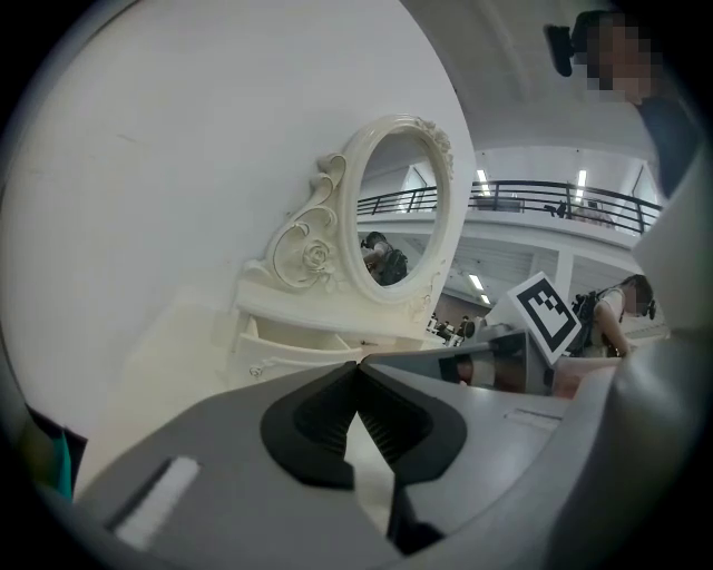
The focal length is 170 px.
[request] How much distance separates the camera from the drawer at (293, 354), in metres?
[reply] 0.173 metres
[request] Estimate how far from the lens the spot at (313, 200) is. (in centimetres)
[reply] 33.3 centimetres
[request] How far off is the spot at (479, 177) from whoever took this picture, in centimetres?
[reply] 393.4 centimetres
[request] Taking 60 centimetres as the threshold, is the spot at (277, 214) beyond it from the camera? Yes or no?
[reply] no
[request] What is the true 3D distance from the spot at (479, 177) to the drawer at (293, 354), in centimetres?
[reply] 638.1 centimetres
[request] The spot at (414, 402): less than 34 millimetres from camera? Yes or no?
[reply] no
